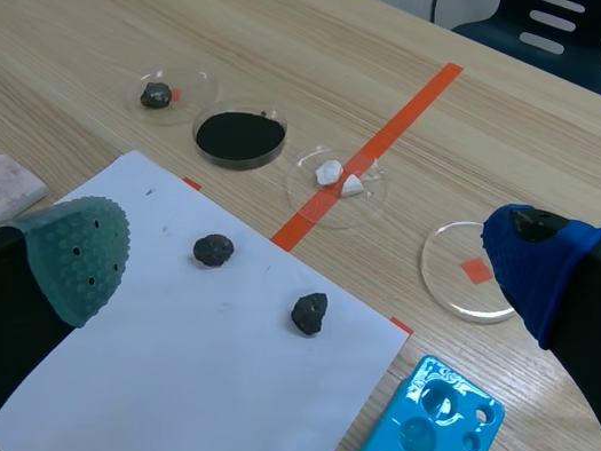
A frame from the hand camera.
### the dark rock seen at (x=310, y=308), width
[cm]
2.2 centimeters, roughly.

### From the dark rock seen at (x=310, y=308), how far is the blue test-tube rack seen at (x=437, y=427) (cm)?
About 12.2 centimeters.

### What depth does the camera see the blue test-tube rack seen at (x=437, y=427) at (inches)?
Depth: 8.8 inches.

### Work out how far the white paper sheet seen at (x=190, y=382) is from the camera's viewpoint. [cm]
About 29.5 centimeters.

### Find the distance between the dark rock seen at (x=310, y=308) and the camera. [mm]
Maybe 314 millimeters.

